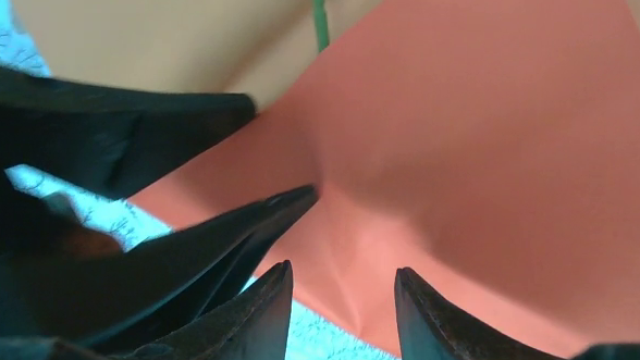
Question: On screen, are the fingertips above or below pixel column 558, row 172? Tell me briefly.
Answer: In the picture, the fingertips are below pixel column 558, row 172.

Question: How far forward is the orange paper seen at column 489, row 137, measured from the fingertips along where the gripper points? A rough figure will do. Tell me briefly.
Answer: 0.04 meters along the approach axis.

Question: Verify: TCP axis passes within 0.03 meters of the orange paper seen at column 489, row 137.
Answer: no

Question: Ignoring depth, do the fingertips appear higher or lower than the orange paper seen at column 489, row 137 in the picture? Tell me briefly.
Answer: The fingertips are lower in the picture.

